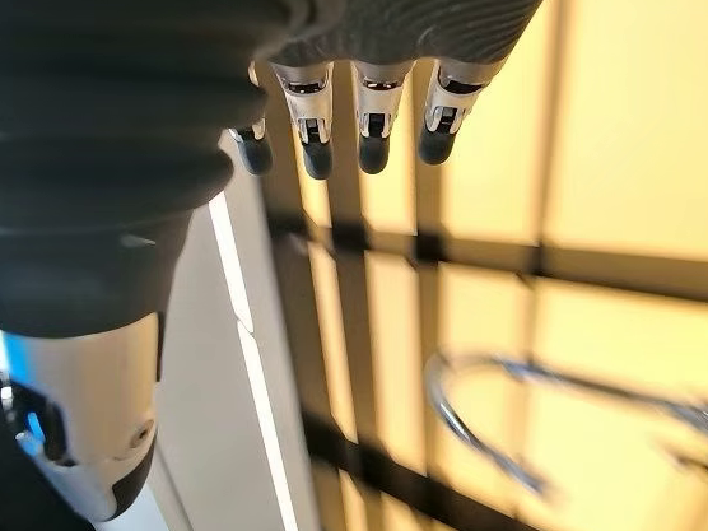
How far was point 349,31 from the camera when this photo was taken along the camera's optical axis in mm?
82

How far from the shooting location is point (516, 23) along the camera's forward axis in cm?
8.7

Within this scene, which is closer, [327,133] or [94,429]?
[94,429]

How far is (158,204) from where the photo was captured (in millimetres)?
60

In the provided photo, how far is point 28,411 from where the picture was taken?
0.065 m

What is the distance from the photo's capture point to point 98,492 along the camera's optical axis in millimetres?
77

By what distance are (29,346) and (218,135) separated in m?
0.045

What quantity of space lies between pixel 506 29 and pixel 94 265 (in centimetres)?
9.0

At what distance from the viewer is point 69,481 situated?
73 mm

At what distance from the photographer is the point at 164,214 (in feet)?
0.203

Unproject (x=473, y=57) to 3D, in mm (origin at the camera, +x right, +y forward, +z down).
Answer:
(26, 94, -46)

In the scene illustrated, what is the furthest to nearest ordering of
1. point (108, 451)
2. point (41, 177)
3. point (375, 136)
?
point (375, 136), point (108, 451), point (41, 177)

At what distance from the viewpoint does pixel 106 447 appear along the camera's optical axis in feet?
0.238

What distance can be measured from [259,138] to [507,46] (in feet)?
0.296

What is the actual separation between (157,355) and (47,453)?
2.6 centimetres

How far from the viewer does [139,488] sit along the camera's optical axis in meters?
0.085

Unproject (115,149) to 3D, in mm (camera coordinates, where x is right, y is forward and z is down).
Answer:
(-33, 53, -16)

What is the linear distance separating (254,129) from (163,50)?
0.306 feet

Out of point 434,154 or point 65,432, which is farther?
point 434,154

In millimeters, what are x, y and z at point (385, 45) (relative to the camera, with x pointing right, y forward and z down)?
(6, 86, -46)

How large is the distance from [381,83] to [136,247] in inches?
3.42

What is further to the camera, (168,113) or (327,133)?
(327,133)

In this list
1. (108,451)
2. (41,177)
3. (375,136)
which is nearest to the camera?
(41,177)
